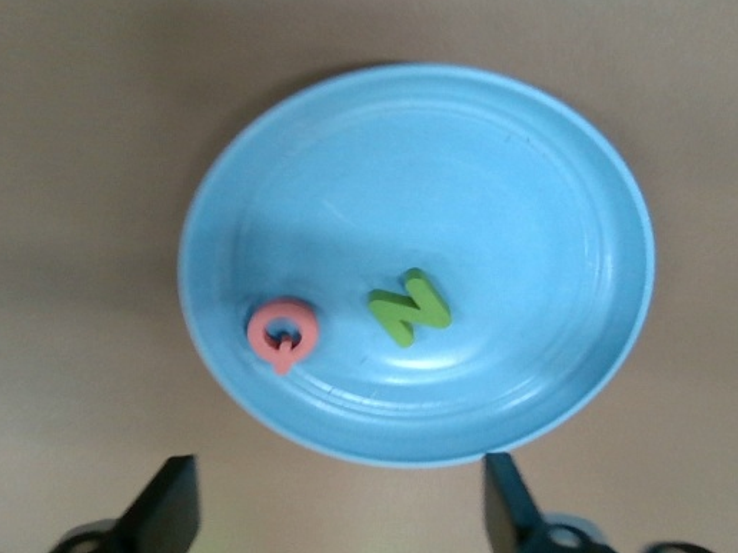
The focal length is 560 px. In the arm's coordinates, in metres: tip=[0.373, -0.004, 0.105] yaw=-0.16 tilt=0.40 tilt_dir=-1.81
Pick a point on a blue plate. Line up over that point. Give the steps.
Blue plate: pixel (461, 175)
Spot straight below the gripper: (357, 288)
Offset right in the image: about 0.043 m
Offset up in the image: about 0.055 m
Image right, in the arm's axes = (cos(yaw), sin(yaw)) = (cos(-0.16), sin(-0.16)) = (0.987, -0.159)
Image up, in the arm's axes = (-sin(yaw), cos(yaw)) = (0.159, 0.987)
Move = offset right * image right + offset up * image up = 0.043 * (0.987, -0.159) + 0.055 * (0.159, 0.987) = (0.051, 0.047) m
Goal = tip + move = (0.373, -0.004) + (0.051, 0.047) = (0.424, 0.043) m
Length of the move = sqrt(0.051^2 + 0.047^2) = 0.069 m
Lined up before the move (within 0.02 m)? 0.069 >= 0.02, so no
